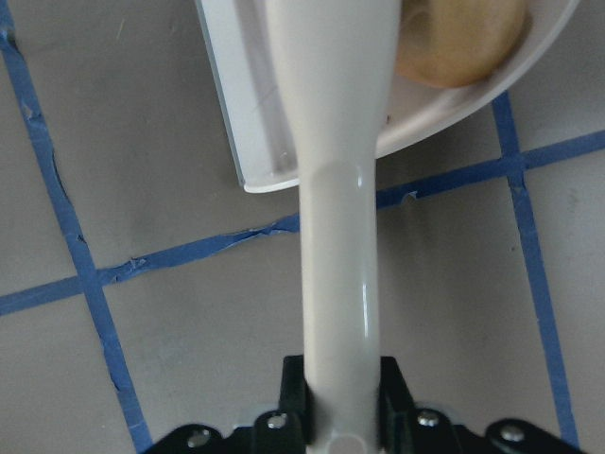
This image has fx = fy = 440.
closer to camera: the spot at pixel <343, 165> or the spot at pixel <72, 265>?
the spot at pixel <343, 165>
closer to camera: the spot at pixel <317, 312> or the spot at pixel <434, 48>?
the spot at pixel <317, 312>
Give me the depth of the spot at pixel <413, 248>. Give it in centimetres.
about 24 cm
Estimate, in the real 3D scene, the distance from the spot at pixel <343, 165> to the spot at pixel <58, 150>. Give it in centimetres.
about 17 cm
